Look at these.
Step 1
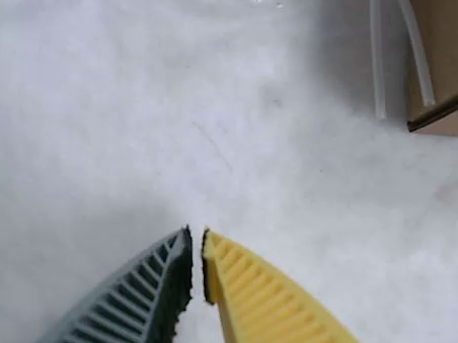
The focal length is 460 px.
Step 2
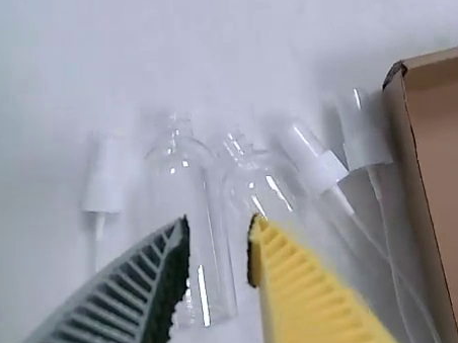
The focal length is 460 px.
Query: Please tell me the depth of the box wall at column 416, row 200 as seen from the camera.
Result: Around 21.8 cm
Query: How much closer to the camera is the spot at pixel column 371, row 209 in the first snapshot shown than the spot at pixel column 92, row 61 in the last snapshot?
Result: 11.5 cm
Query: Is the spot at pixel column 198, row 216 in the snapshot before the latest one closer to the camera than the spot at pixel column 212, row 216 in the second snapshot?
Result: Yes
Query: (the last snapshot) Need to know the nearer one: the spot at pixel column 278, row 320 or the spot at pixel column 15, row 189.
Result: The spot at pixel column 278, row 320
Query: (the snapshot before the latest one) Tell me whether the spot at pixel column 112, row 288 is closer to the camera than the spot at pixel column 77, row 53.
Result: Yes
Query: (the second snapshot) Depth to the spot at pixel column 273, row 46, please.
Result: Around 26.2 cm
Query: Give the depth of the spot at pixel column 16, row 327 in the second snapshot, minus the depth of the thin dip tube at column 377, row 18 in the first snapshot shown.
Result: 11.1 cm
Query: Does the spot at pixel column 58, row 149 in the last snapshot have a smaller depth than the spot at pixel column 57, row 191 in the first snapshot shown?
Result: No
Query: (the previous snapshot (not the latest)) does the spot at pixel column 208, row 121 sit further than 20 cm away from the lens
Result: No
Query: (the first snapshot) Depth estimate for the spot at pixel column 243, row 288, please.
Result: Around 10.6 cm
